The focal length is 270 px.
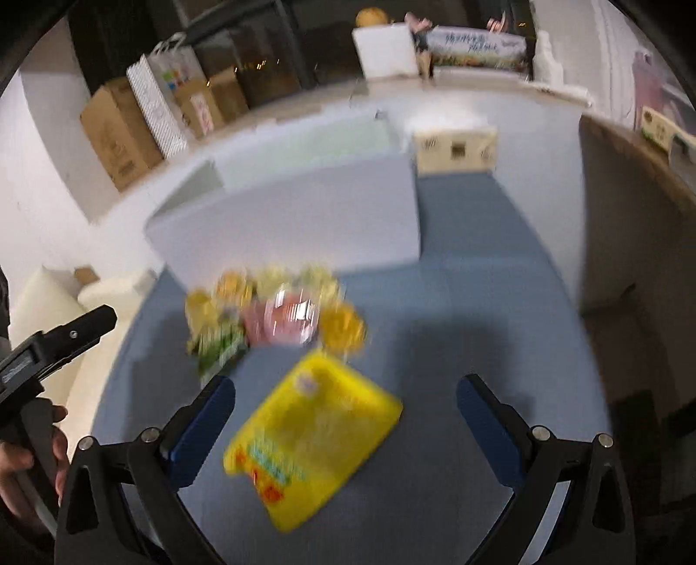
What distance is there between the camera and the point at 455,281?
0.763 feet

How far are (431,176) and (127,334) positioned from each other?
21.02 inches

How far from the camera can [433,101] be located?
1.114 ft

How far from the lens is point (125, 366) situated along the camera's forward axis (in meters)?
0.272

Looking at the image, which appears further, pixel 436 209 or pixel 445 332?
pixel 436 209

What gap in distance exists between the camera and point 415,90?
34.3 cm

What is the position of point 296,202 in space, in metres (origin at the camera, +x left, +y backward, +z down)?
(0.039, -0.208, -0.081)

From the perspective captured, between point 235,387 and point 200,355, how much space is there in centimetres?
4.3

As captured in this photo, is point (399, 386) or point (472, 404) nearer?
point (472, 404)

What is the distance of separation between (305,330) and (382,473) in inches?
4.81

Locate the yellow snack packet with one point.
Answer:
[311, 439]

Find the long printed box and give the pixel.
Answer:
(476, 52)

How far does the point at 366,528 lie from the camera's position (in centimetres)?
12.6

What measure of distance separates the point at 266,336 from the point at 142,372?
7.78 inches

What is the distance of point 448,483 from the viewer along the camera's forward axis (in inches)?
5.21

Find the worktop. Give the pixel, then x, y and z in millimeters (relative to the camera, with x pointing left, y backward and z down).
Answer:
(478,304), at (-117, -211, 3)

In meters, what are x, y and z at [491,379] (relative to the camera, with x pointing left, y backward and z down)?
(-0.109, -0.169, 0.058)

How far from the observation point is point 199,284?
0.955ft

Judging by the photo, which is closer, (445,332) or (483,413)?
(483,413)

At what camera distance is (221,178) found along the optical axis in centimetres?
38.5

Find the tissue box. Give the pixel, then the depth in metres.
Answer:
(455, 152), 0.327 metres
